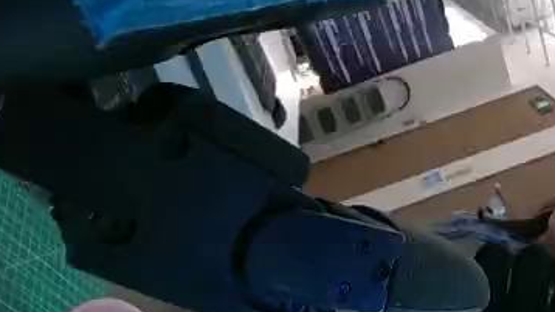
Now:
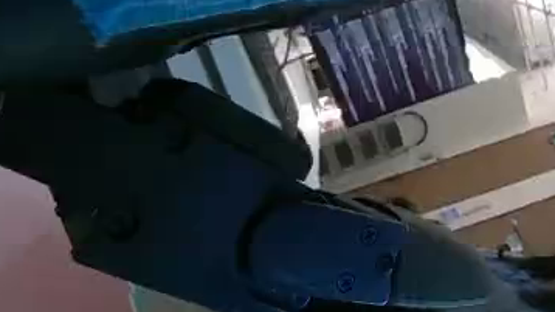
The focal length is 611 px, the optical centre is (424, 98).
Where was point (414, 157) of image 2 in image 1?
[397, 122]
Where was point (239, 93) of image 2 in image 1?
[213, 61]
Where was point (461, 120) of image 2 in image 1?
[443, 84]
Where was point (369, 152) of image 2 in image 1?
[352, 118]
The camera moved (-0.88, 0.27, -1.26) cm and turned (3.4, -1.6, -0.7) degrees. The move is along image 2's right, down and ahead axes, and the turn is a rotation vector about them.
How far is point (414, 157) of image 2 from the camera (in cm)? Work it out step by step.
In image 1: (397, 122)
Lens distortion: small
Without the rotation = (397, 122) rotated by (-3.4, 1.6, 0.7) degrees = (413, 158)
Disparity in x = 413 - 414 = -1 px, too small to triangulate
Depth by eye ~ 465.9 cm
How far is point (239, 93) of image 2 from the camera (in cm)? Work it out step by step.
In image 1: (213, 61)
Lens distortion: small
Without the rotation = (213, 61) rotated by (-3.4, 1.6, 0.7) degrees = (233, 95)
Disparity in x = 233 - 239 = -6 px, too small to triangulate
Depth by eye ~ 114.5 cm
